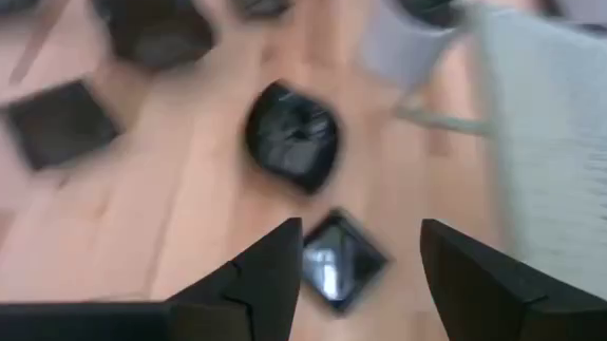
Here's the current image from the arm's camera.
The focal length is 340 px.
**Estimate the straight-line distance from the gripper tips to the square raised-rim black plate at x=337, y=223. Give it in cm. Digits only.**
18

**In the wrist image, what vertical offset does the small square black plate at x=344, y=262 have from the end effector's pointing axis? Give it in cm. Digits only. Count up as positive.**
-10

**Estimate how far from the lens the small square black plate at x=344, y=262 is. Give it in cm. Digits only.**
27

